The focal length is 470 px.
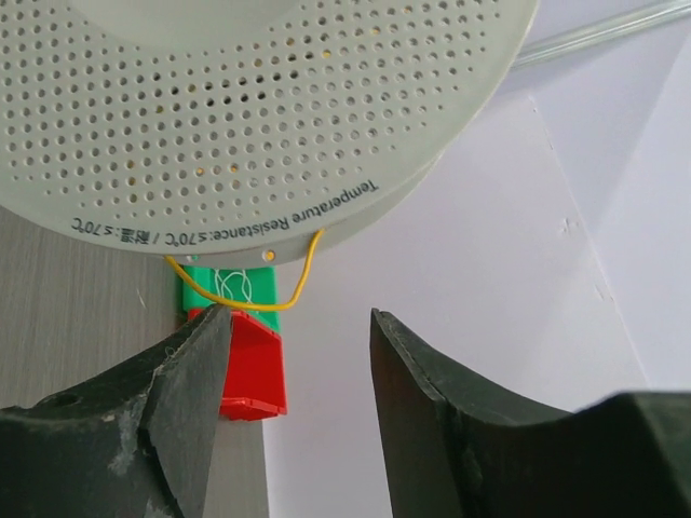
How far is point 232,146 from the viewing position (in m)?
0.120

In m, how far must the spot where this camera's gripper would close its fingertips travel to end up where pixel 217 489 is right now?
0.539

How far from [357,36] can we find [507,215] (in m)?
0.780

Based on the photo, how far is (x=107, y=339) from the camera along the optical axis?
451 millimetres

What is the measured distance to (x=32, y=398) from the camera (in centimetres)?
35.0

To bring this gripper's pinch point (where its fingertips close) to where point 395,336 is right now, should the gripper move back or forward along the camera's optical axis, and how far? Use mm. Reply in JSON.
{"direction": "back", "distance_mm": 36}

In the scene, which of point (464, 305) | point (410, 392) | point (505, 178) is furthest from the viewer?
point (505, 178)

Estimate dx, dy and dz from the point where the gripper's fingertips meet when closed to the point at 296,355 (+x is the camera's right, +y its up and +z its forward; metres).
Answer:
(-0.074, -0.156, 0.684)

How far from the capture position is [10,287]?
35.3 cm

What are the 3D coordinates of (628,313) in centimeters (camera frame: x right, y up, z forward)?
(43.1, -8.4, 74.7)

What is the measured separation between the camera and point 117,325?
47.0 cm

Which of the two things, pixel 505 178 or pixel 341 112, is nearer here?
pixel 341 112

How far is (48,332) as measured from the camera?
37.9 cm

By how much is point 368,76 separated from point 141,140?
2.43 inches

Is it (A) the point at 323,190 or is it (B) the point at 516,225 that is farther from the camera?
(B) the point at 516,225

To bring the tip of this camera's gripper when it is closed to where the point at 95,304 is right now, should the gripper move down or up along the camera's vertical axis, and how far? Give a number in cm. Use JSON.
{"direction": "down", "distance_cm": 2.8}

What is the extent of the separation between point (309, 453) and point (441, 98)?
0.740 m

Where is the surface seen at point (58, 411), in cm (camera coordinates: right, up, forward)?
(-4.0, -2.1, 6.2)

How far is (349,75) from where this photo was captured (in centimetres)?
12.2

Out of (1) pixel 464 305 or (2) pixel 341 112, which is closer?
(2) pixel 341 112

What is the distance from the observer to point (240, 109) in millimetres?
120

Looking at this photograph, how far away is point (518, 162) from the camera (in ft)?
2.906

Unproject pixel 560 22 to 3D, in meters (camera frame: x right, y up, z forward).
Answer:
(0.388, 0.430, 0.876)

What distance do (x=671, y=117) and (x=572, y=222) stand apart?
0.261 meters

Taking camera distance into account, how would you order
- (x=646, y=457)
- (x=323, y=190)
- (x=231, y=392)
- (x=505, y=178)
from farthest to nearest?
(x=505, y=178)
(x=231, y=392)
(x=323, y=190)
(x=646, y=457)

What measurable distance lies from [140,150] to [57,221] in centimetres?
2.9
